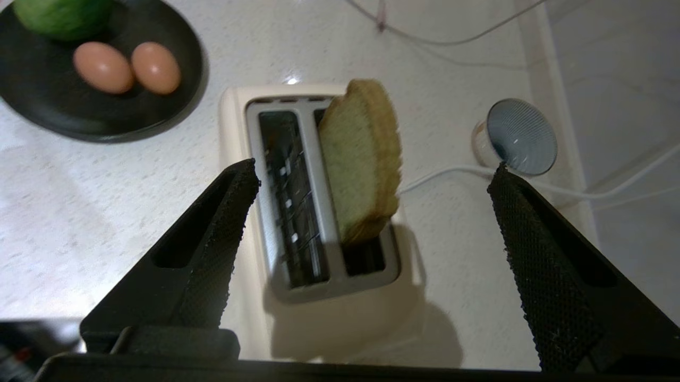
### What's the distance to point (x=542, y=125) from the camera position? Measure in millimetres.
499

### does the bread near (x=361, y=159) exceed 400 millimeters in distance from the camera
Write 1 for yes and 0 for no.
0

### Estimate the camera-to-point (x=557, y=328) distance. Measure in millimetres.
84

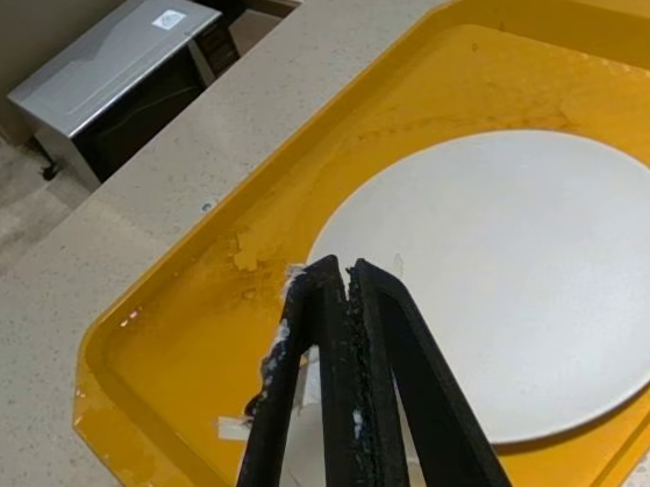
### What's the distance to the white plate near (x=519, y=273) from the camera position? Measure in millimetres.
397

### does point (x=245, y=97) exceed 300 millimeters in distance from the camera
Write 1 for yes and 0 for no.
1

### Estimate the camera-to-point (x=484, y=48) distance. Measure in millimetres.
547

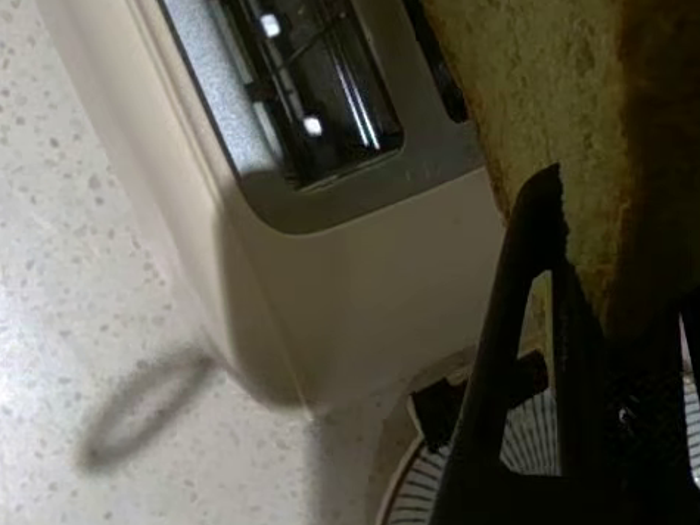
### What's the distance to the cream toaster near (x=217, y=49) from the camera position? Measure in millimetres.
215

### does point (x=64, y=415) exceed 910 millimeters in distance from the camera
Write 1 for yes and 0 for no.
0

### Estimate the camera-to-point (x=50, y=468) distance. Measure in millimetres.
372

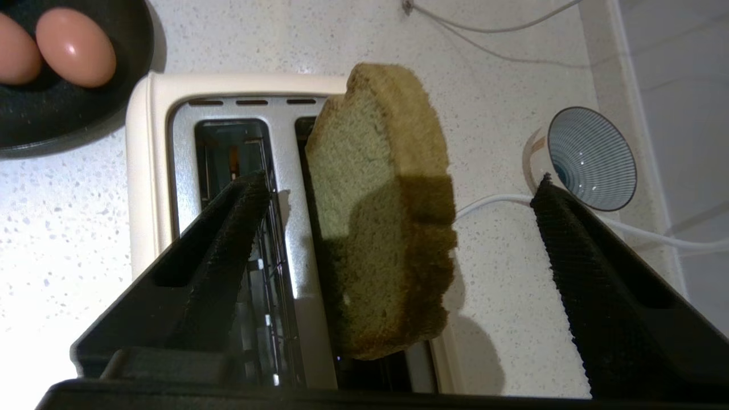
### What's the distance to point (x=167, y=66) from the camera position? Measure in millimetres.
318

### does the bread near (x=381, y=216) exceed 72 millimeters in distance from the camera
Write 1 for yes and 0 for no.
1

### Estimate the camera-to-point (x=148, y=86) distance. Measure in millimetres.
148

